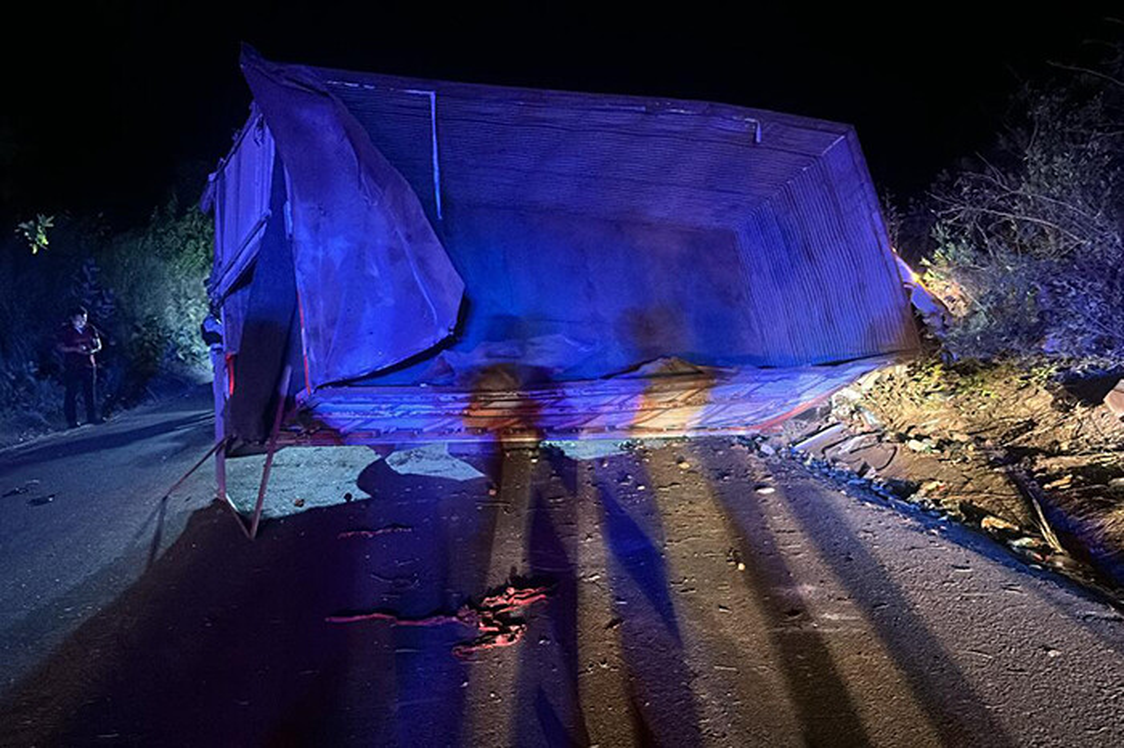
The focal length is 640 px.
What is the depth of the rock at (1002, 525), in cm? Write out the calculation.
Edges: (982, 518), (1018, 532)
Real size ≈ 21.2 cm
Size in the image = sqrt((1018 - 982)^2 + (532 - 518)^2) = 39 px
Depth = focal length * real size / size in the image = 640 * 21.2 / 39 = 347.9 cm
